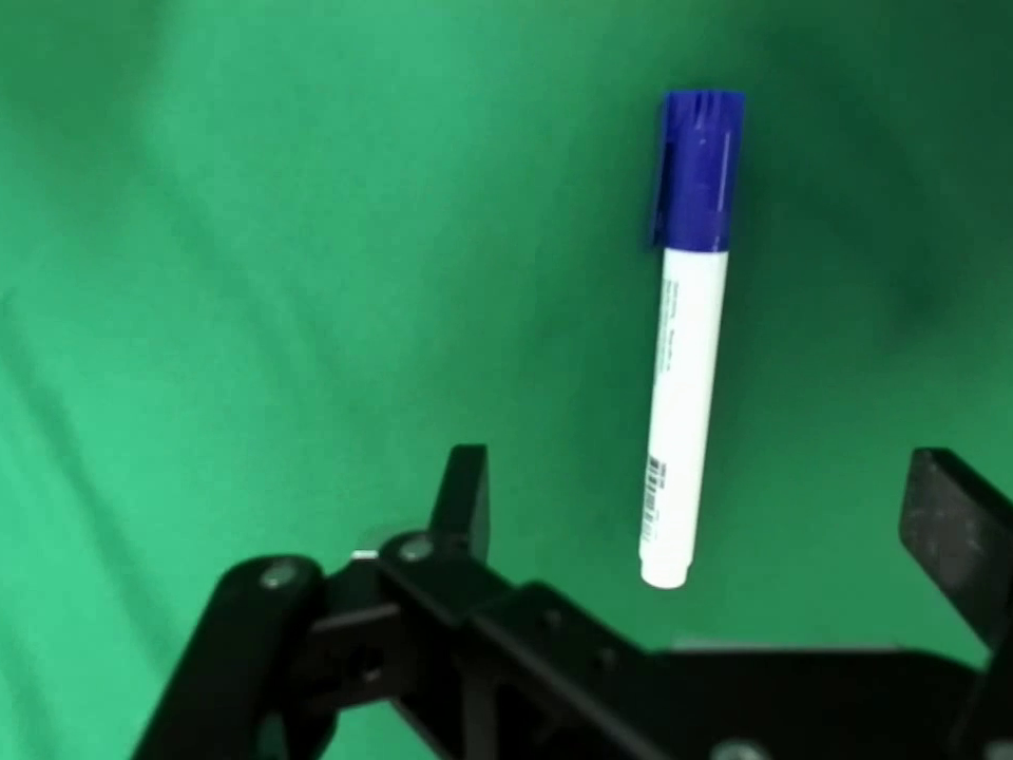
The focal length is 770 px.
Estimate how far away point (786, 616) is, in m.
0.238
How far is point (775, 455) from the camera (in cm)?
22.1
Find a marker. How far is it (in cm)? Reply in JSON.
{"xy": [704, 112], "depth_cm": 18.0}
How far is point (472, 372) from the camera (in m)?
0.209
